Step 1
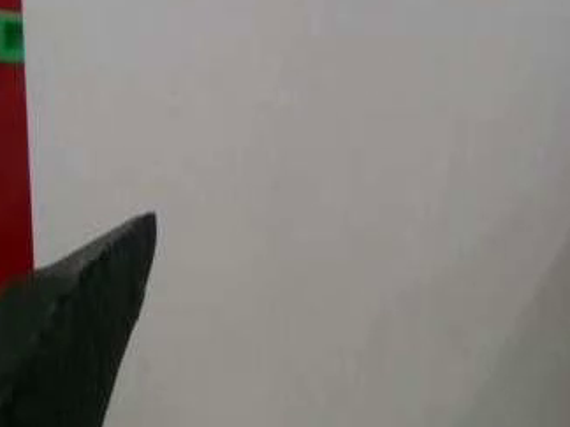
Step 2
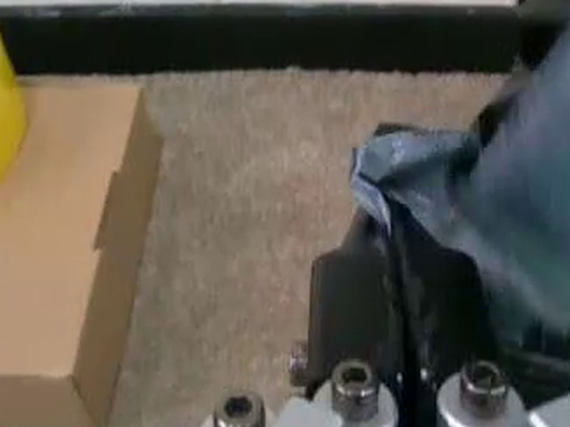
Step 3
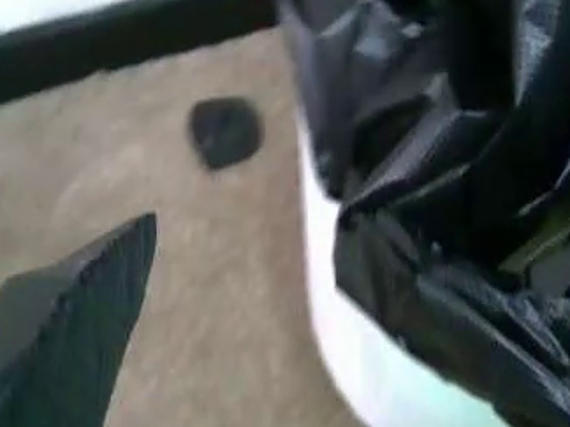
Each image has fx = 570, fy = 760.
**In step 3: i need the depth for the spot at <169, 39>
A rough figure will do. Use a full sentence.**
The estimated depth of the spot at <169, 39> from the camera is 54cm.

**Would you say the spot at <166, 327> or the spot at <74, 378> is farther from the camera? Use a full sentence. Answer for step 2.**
Of the spot at <166, 327> and the spot at <74, 378>, the one with the larger depth is the spot at <166, 327>.

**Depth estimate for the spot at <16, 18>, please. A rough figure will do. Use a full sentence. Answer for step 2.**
As far as I can tell, the spot at <16, 18> is 53cm from the camera.

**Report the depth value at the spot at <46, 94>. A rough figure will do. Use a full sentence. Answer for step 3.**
Relative to the camera, the spot at <46, 94> sits at a depth of 53cm.

